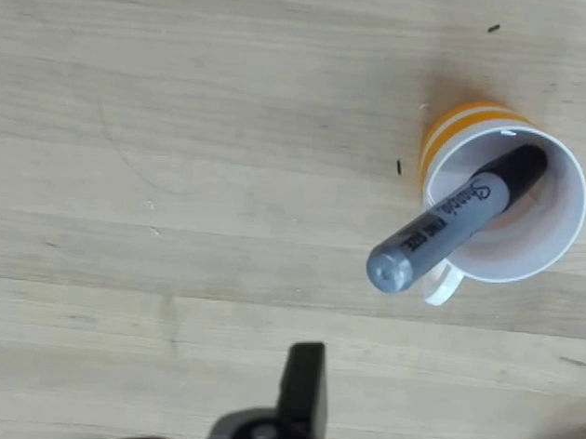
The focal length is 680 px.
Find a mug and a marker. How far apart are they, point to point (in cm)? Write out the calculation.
Mug: at (523, 241), depth ≈ 33.5 cm
Marker: at (432, 236), depth ≈ 27.4 cm
Offset across the image ≈ 4.9 cm
Depth offset = 33.5 - 27.4 = 6.1 cm
Straight-line distance = √(offset across the image² + depth offset²) = √(4.9² + 6.1²) = 7.8 cm
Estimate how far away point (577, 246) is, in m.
0.40
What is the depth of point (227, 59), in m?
0.35
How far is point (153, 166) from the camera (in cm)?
37.5
